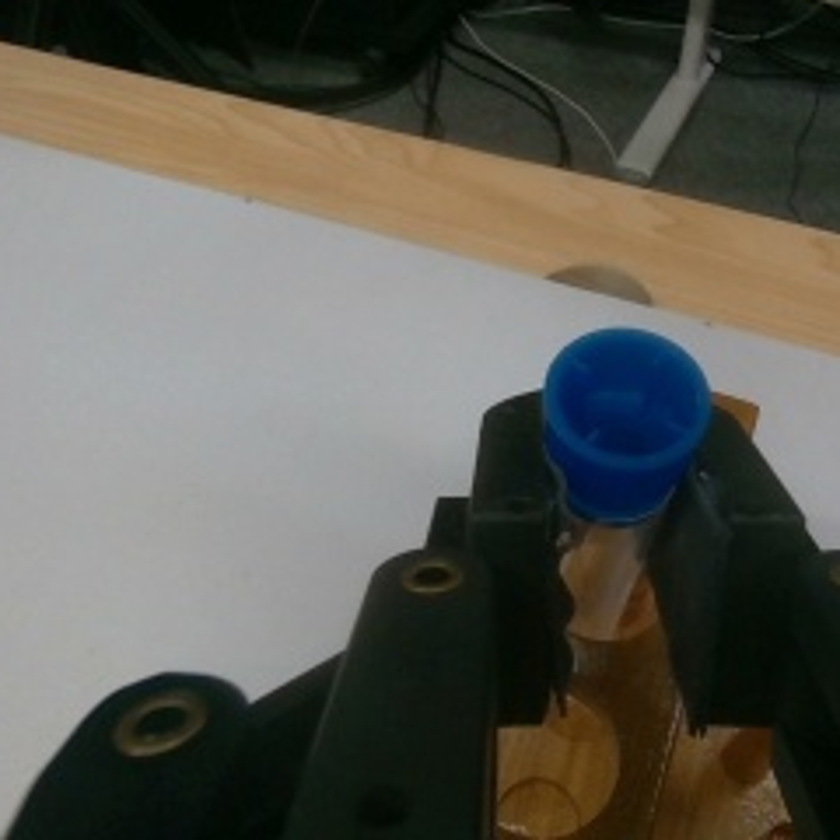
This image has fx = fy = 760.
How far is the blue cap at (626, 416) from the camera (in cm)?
8.8
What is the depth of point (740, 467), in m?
0.086
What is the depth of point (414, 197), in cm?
36.1
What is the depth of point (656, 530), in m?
0.094
